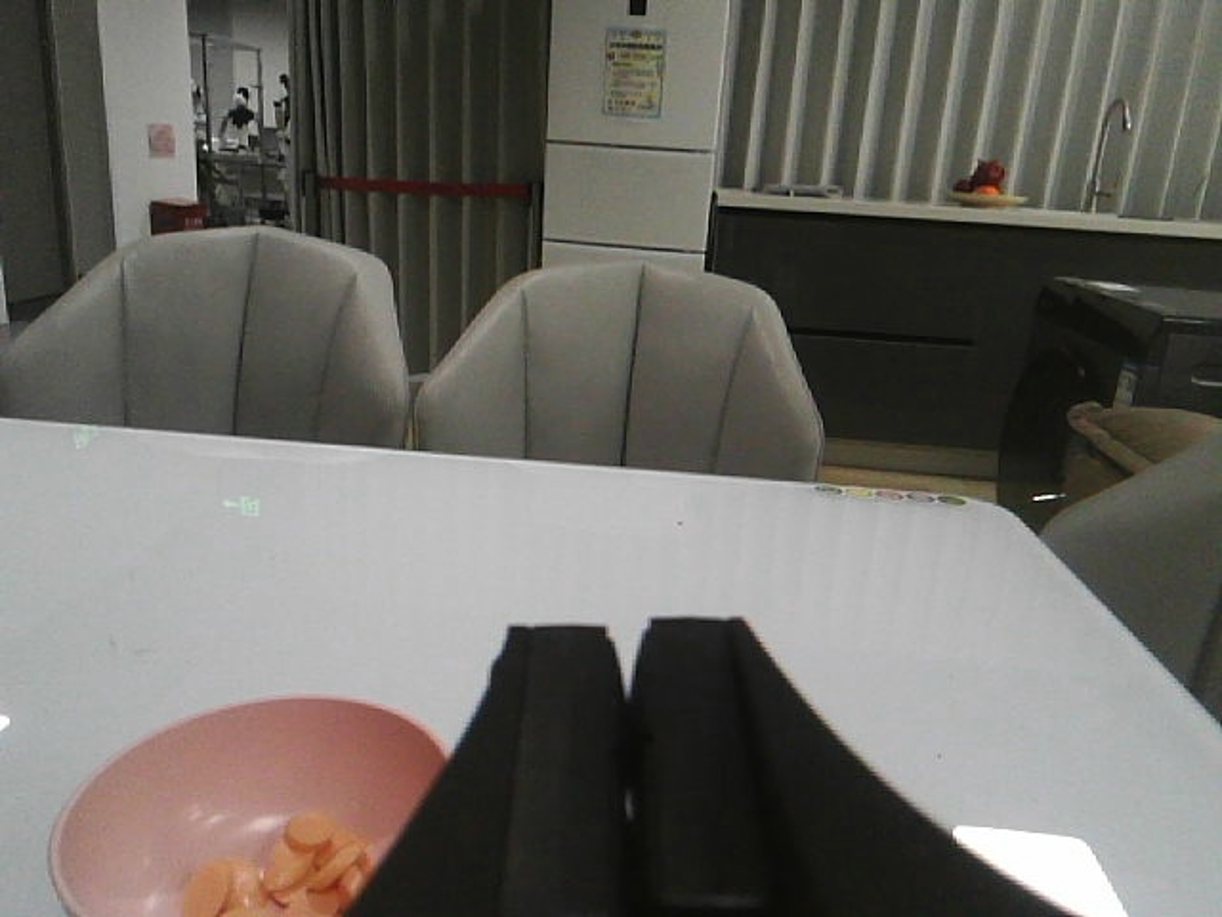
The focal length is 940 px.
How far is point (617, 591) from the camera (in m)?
0.652
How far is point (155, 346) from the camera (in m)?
1.184
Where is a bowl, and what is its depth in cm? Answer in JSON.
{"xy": [210, 788], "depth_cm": 38.3}
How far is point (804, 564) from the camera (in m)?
0.714
